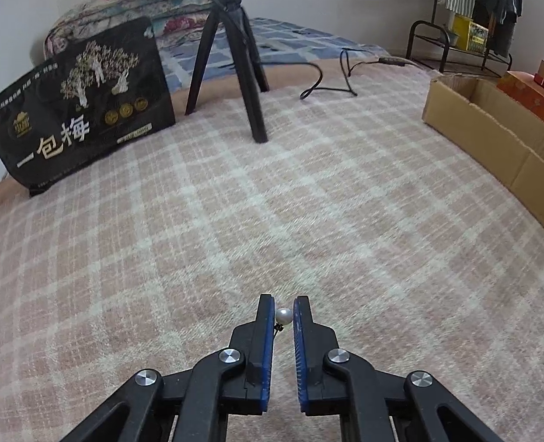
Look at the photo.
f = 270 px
Relative to the camera, the point at [283, 294] sits at a depth of 16.3 centimeters.
A straight line from the point at [486, 251] to the point at [356, 161] would be 14.6 centimeters long.
The segment joining the point at [270, 248] and the point at [322, 190] has a length of 7.1 centimeters.
As far as I can tell, the point at [483, 247] is 17.3 centimeters from the camera.
The distance from the camera to the point at [414, 377] is 6.1 centimeters.
